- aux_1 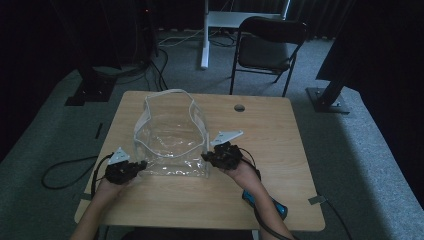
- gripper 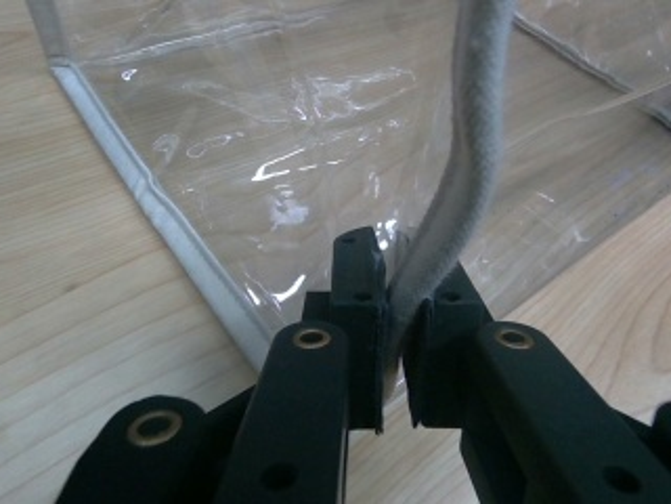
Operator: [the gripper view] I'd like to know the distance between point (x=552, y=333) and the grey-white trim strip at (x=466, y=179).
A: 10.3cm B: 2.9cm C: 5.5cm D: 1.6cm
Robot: A
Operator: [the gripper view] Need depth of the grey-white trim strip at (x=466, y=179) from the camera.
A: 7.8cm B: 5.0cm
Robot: A
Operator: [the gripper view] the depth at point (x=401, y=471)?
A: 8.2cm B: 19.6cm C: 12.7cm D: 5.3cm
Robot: C
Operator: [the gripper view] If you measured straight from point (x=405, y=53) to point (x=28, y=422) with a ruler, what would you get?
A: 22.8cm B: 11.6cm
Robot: A
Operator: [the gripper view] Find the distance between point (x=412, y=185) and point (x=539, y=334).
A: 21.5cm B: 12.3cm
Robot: B
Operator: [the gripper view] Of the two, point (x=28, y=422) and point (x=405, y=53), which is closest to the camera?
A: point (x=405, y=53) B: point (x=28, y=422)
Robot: B
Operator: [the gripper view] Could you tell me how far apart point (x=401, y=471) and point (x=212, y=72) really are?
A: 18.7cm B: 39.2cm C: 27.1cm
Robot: A
